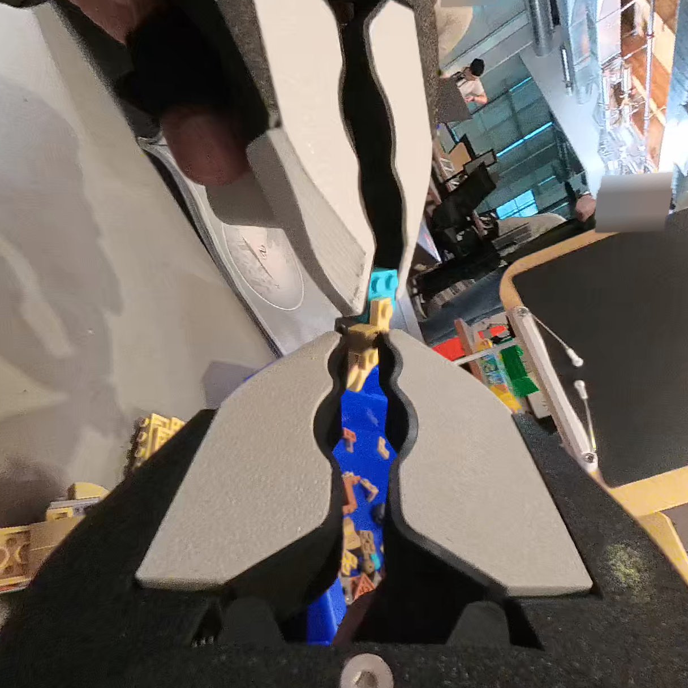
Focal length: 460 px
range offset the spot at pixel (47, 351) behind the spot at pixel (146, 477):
5 inches.
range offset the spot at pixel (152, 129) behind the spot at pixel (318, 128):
9 inches.
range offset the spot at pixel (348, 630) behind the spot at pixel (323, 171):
3 inches.
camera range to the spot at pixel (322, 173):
5 inches.
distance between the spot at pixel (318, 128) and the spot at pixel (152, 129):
11 inches.
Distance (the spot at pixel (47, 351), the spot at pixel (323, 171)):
6 inches.
